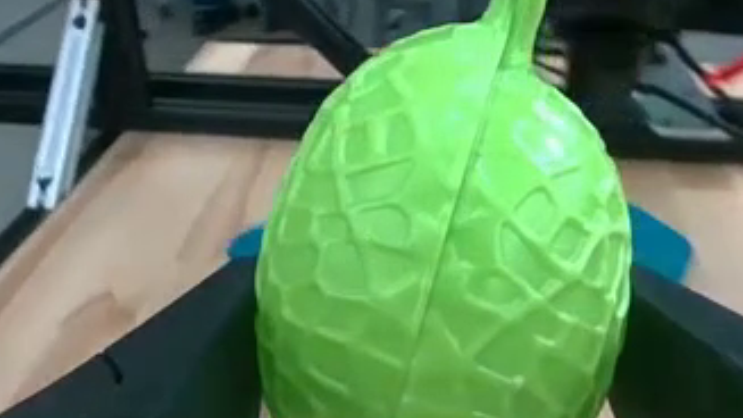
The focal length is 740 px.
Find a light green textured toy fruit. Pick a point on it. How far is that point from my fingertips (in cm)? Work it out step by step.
Where the fingertips would meet: at (448, 287), depth ≈ 10.9 cm
Light green textured toy fruit: at (444, 269), depth ≈ 7.8 cm
Forward = object depth − fingertip depth = 7.8 − 10.9 = -3.1 cm
Right of the fingertips ≈ -0.3 cm
Down from the fingertips ≈ -0.7 cm
Straight-line distance = √(forward² + right² + down²) = √((-3.1)² + (-0.3)² + (-0.7)²) = 3.2 cm
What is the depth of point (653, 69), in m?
0.548
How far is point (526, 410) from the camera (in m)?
0.081
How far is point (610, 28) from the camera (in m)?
0.491
